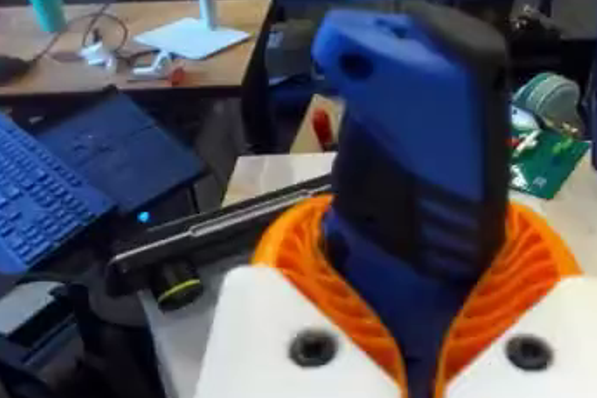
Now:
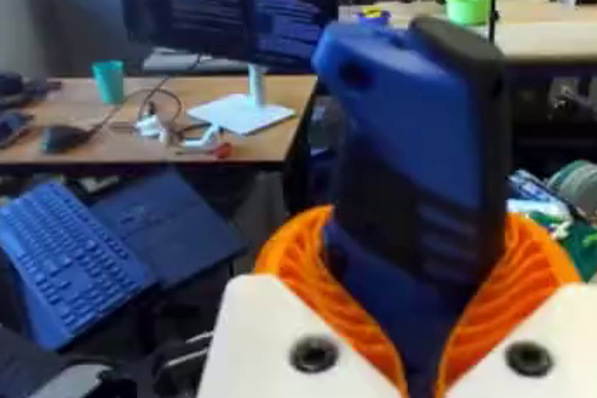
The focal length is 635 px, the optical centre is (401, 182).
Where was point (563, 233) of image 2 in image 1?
[532, 143]
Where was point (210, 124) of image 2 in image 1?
[160, 50]
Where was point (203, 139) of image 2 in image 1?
[154, 66]
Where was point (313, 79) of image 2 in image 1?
[266, 3]
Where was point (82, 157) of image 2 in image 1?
[24, 88]
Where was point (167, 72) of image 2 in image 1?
out of view
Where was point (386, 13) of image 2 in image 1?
out of view
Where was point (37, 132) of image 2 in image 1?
out of view
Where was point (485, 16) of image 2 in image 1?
out of view
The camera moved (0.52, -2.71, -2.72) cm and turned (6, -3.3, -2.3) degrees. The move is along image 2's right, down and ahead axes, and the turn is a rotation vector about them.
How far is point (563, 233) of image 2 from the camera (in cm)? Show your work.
In image 1: (532, 143)
Lens distortion: small
Corrected for the turn = (532, 143) rotated by (-6, 3.3, 2.3) degrees = (571, 216)
Parallax in y = 216 - 233 = -17 px
Pixels from centre = 216 - 182 = 34 px
Depth = (focal length × move down - pixels from centre × move ahead) / parallax = (635 × (-2.71) - 34 × (-2.72)) / (-17) = (-1720.85 - (-92.48)) / (-17) = -1628.37 / (-17) = 95.8 cm
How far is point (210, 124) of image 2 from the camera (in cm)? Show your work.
In image 1: (160, 50)
Lens distortion: small
Corrected for the turn = (160, 50) rotated by (-6, 3.3, 2.3) degrees = (209, 112)
Parallax in y = 112 - 124 = -12 px
Pixels from centre = 112 - 182 = -70 px
Depth = (focal length × move down - pixels from centre × move ahead) / parallax = (635 × (-2.71) - (-70) × (-2.72)) / (-12) = (-1720.85 - 190.4) / (-12) = -1911.25 / (-12) = 159.3 cm
